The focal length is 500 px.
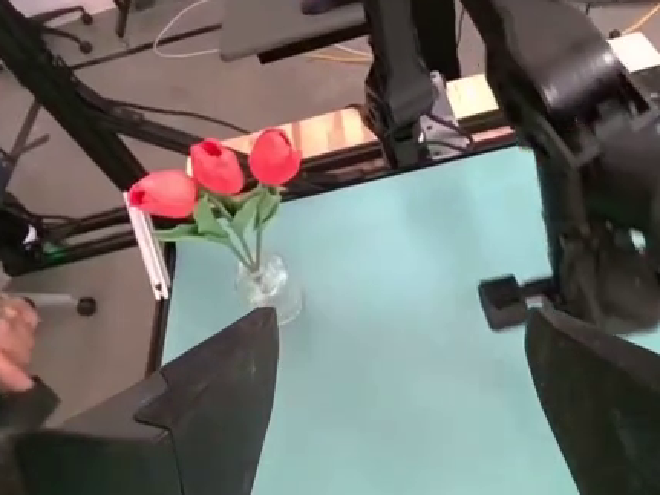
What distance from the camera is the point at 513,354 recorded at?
520mm

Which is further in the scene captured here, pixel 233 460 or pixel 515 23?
pixel 515 23

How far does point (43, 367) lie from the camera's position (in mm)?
1793

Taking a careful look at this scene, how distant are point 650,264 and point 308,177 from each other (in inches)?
19.56

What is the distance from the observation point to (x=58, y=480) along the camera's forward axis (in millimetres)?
41

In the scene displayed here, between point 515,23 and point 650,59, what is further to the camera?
point 650,59

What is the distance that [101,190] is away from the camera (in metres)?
2.313

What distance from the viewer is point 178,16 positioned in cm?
311.4

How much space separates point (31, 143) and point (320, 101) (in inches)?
63.26

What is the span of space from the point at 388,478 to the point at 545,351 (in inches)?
17.58

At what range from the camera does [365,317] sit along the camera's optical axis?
595 mm

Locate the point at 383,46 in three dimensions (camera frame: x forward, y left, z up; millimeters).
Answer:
(522, -58, 213)

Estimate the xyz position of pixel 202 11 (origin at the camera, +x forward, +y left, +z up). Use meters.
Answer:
(3.058, 0.766, 1.434)

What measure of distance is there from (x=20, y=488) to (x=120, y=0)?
3.816 meters

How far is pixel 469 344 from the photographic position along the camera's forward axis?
542 mm

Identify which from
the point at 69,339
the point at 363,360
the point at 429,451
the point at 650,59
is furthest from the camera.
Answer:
the point at 69,339

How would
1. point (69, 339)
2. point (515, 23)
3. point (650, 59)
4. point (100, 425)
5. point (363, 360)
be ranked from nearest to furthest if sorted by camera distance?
1. point (100, 425)
2. point (515, 23)
3. point (363, 360)
4. point (650, 59)
5. point (69, 339)

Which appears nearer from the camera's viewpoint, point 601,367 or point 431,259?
point 601,367

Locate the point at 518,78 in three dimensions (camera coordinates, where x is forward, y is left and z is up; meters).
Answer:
(0.320, -0.126, 0.112)

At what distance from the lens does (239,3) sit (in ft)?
3.334

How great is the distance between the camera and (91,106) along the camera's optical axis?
584 mm

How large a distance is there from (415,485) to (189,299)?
1.244ft

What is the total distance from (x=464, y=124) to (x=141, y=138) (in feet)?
1.439
